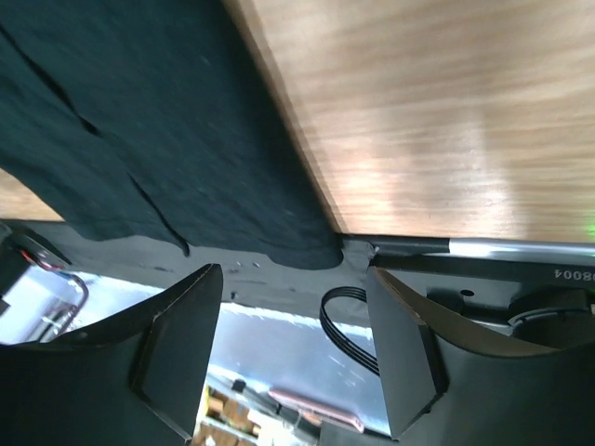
<question>Which is closer to the camera if you compare the point at [412, 90] and the point at [126, 394]?</question>
<answer>point at [126, 394]</answer>
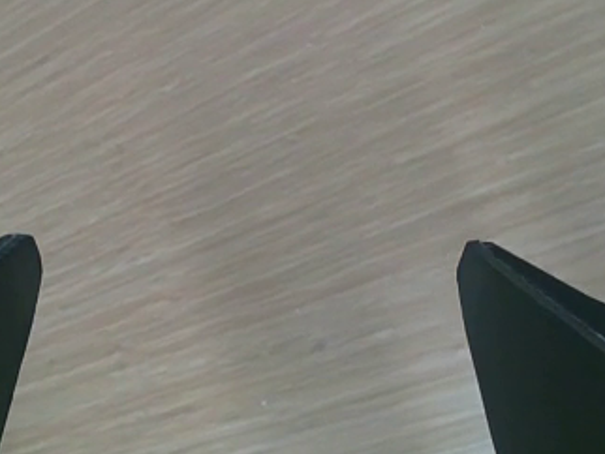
<question>Which is closer to the camera if you compare the point at [108, 218] and the point at [596, 186]?</question>
<answer>point at [596, 186]</answer>
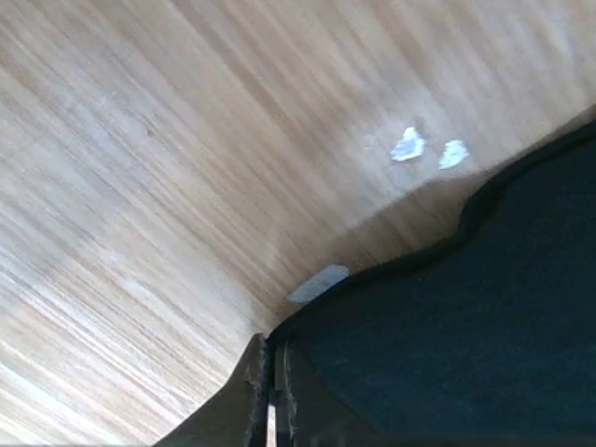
<question>Which is closer to the camera if you compare the point at [455, 22] and the point at [60, 323]?</question>
<answer>point at [455, 22]</answer>
